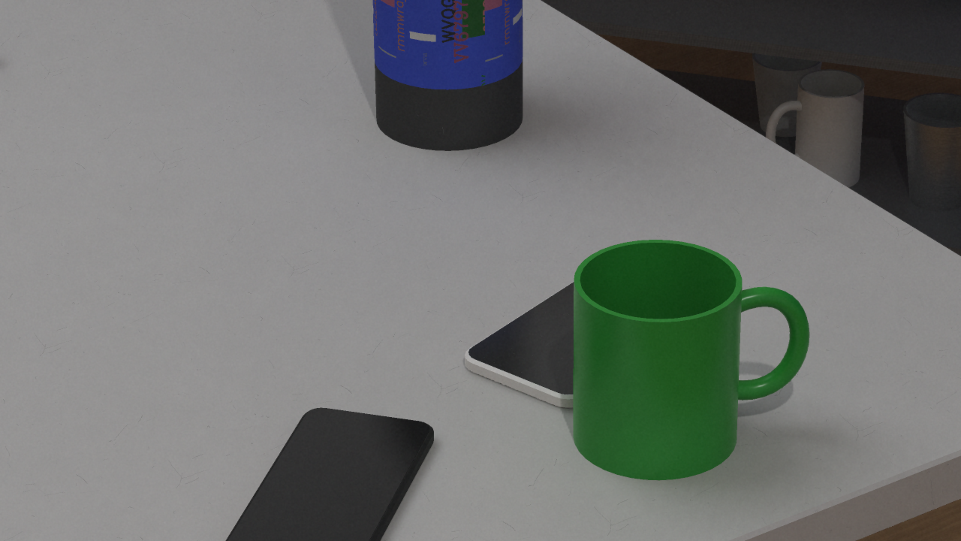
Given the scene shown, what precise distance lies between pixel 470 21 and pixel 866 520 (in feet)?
1.401

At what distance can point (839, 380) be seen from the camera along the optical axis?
5.295 feet

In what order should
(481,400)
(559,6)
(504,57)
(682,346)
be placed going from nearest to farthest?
(682,346), (481,400), (504,57), (559,6)

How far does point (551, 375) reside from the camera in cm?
160.6

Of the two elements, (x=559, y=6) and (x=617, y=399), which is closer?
(x=617, y=399)

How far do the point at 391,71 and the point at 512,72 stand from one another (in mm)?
71

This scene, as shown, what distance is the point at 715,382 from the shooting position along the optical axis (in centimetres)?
151.9

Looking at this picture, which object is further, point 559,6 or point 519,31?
point 559,6

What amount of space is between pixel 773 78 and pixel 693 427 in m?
1.867

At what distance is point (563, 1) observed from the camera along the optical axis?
322.5 cm

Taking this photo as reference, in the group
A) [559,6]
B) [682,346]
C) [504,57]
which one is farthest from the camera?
[559,6]

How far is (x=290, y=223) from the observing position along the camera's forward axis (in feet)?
5.803

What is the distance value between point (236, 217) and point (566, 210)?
0.187 m

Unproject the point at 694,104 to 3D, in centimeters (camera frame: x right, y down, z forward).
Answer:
(12.9, -10.0, 189.6)

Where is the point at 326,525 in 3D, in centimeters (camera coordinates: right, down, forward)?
(-7.3, 12.1, 148.7)

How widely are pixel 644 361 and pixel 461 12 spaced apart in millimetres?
368

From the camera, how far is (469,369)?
162.4 centimetres

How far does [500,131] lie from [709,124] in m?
0.127

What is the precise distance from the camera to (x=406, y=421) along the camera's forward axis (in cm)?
156.8

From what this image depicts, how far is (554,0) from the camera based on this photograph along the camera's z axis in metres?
3.228

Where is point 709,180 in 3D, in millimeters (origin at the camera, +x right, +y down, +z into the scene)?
(132, -52, 1809)

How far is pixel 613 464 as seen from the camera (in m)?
1.537
